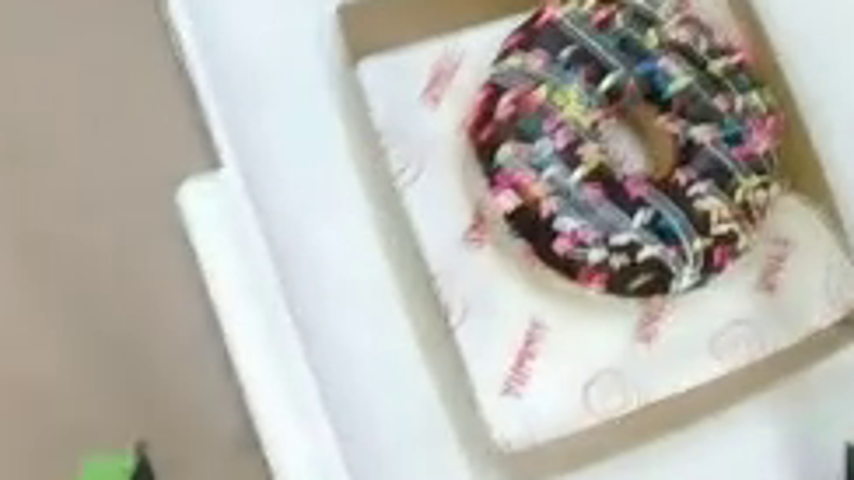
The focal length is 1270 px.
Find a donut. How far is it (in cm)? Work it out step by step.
Location: (624, 127)
Opposite edges: (489, 77), (764, 215)
Apparent size = √((764 − 489)² + (215 − 77)²) = 308 px
Actual size ≈ 8.9 cm
Depth = focal length × actual size / apparent size = 1270 × 8.9 / 308 = 36.7 cm
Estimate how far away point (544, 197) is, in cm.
34.4
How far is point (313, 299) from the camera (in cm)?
35.8
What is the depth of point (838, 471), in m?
0.380
